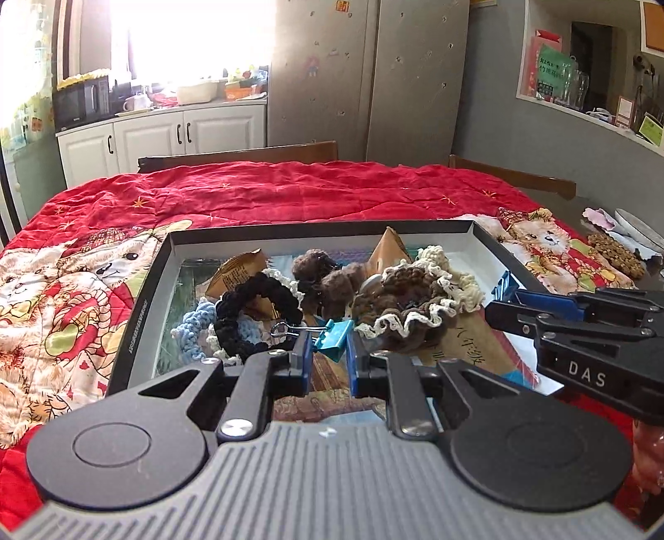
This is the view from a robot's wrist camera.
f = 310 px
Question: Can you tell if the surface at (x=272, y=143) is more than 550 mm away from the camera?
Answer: yes

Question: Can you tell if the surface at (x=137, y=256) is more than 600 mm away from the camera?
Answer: no

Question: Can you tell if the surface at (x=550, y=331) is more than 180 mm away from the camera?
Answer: no

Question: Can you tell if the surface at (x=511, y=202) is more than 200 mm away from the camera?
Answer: yes

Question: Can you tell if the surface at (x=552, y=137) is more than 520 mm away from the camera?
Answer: yes

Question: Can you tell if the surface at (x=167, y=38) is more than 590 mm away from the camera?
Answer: yes

